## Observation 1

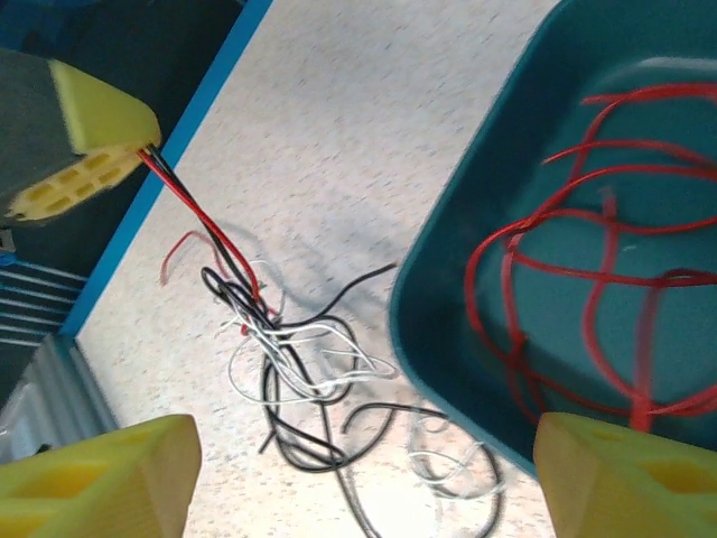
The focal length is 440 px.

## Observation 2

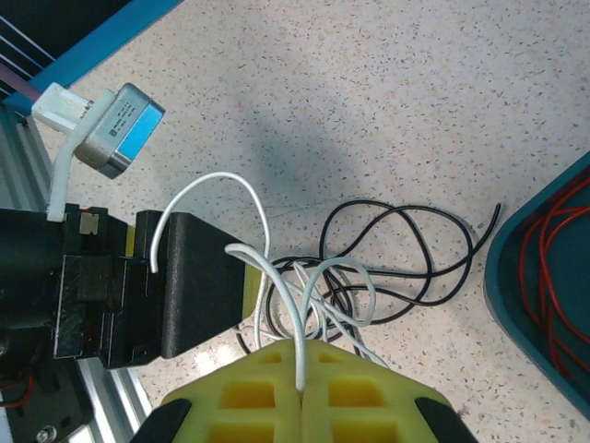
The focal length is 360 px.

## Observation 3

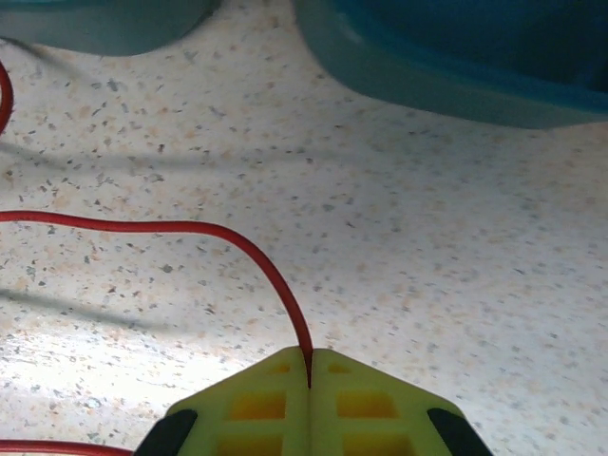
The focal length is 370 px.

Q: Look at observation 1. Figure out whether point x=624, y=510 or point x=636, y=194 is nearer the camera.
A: point x=624, y=510
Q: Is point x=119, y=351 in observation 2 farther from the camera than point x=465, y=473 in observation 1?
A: no
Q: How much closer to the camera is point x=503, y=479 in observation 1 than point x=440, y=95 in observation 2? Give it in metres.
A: 0.062 metres
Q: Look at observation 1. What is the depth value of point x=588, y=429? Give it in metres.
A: 0.079 metres
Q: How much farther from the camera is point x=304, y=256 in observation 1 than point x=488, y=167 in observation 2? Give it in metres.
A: 0.095 metres
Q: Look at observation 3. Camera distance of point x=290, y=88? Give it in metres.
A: 0.152 metres
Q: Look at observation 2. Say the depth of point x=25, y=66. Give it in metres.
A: 0.443 metres
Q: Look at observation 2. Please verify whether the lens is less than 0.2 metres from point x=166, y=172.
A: no
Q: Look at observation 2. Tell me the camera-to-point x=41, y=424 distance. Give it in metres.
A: 0.303 metres
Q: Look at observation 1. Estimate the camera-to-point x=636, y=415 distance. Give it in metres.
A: 0.213 metres
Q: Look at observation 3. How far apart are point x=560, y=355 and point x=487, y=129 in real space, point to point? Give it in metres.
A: 0.115 metres
